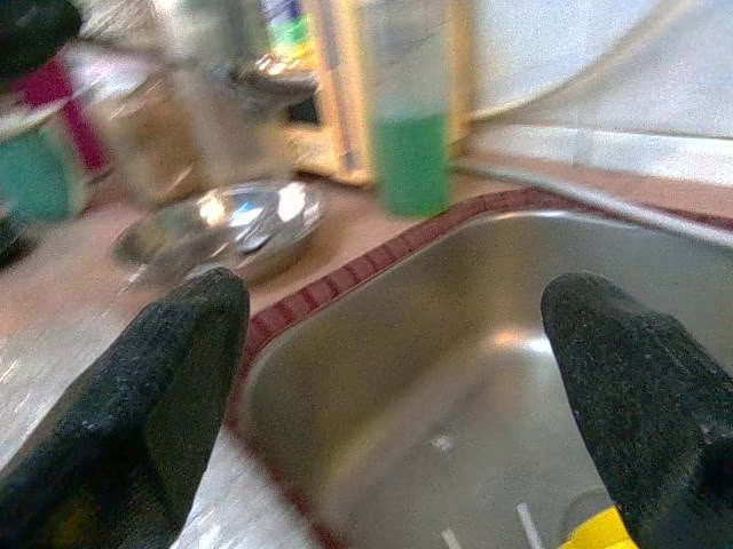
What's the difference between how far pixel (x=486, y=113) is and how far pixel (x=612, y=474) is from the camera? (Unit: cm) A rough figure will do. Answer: 41 centimetres.
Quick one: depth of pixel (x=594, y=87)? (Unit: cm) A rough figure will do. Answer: 40 centimetres.
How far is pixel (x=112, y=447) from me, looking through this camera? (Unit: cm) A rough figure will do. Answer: 5 centimetres.
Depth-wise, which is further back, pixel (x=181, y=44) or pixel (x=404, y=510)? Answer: Pixel (x=181, y=44).
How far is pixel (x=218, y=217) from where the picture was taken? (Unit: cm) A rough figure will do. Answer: 42 centimetres.
